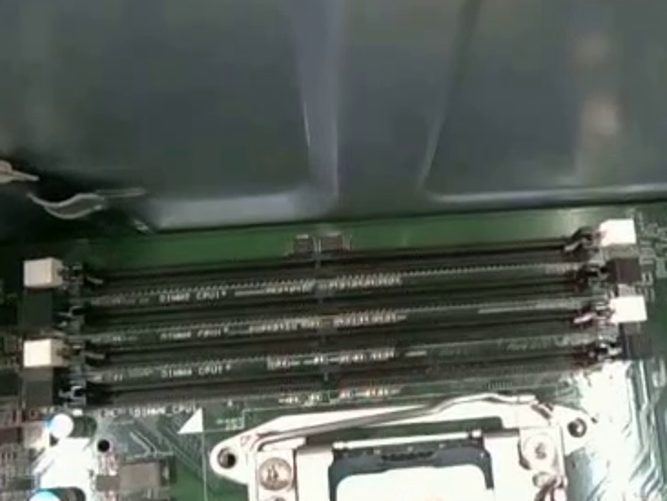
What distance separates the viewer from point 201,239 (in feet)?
0.68

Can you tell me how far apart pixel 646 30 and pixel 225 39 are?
7.1 centimetres

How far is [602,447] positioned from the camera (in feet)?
0.62

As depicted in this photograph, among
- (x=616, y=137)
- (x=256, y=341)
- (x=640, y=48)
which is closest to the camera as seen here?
(x=640, y=48)

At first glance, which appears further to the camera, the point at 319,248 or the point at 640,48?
the point at 319,248

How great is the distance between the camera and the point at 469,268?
201mm

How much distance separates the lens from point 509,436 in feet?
0.61

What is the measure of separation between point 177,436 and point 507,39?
0.426 ft

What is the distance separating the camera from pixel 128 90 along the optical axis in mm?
140

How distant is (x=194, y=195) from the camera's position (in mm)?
196

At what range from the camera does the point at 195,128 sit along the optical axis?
0.16m

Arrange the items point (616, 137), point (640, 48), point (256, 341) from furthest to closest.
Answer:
point (256, 341)
point (616, 137)
point (640, 48)

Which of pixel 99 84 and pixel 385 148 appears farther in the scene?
pixel 385 148

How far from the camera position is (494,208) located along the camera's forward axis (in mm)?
206

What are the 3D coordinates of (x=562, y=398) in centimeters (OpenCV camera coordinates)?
(6.3, 4.1, 19.3)

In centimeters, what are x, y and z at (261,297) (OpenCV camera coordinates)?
(-1.9, 1.3, 20.0)

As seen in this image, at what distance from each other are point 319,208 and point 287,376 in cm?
4.7

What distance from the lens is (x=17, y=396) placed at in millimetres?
196

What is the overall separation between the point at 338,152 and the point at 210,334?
6.3 centimetres

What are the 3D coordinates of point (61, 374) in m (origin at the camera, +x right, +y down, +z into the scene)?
(-0.068, 0.031, 0.183)

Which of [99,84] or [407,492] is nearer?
[99,84]

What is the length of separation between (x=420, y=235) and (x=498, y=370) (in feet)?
0.14
